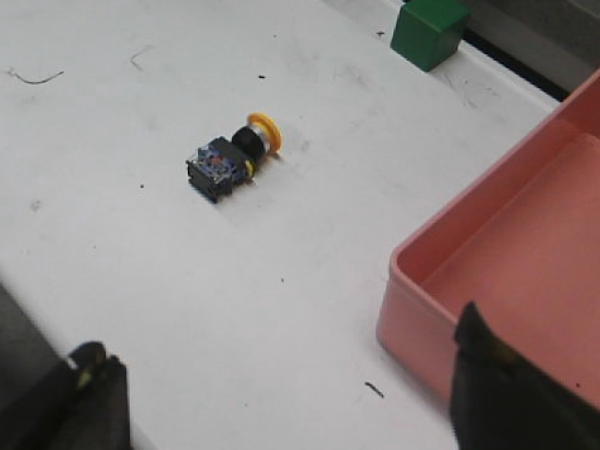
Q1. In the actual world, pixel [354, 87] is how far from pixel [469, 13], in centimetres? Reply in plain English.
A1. From pixel [354, 87] to pixel [469, 13] it is 12.3 centimetres.

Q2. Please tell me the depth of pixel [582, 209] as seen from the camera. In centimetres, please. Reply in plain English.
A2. The estimated depth of pixel [582, 209] from the camera is 52.3 centimetres.

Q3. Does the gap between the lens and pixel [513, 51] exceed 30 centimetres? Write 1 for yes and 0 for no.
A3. 1

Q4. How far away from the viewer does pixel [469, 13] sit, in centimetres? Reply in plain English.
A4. Pixel [469, 13] is at a depth of 57.7 centimetres.

